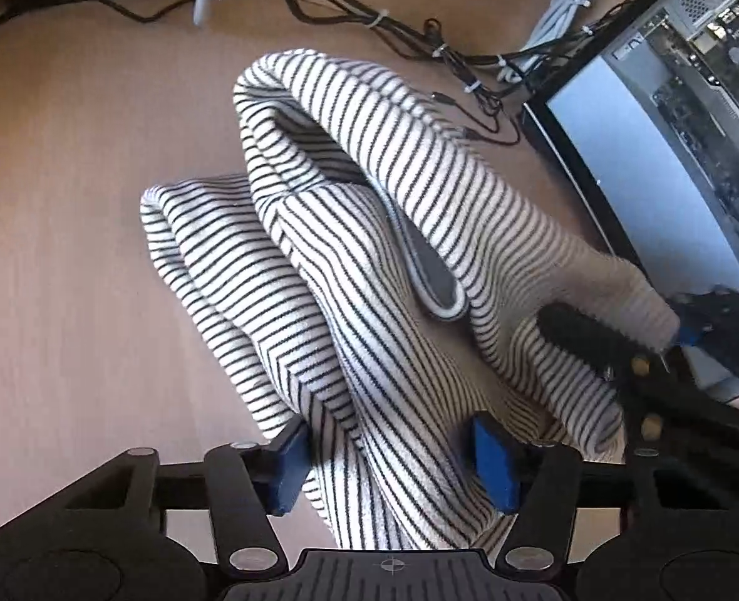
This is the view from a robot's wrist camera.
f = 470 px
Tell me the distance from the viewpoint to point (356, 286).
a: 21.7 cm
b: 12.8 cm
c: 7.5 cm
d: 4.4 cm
b
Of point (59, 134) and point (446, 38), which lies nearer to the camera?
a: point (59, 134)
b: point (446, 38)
a
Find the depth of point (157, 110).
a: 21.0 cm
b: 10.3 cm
a
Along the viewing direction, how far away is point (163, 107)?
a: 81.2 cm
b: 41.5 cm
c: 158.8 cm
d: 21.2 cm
d
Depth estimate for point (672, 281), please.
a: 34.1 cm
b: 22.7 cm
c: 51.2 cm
a
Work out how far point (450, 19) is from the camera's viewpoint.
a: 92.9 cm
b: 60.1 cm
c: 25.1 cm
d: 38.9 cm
d
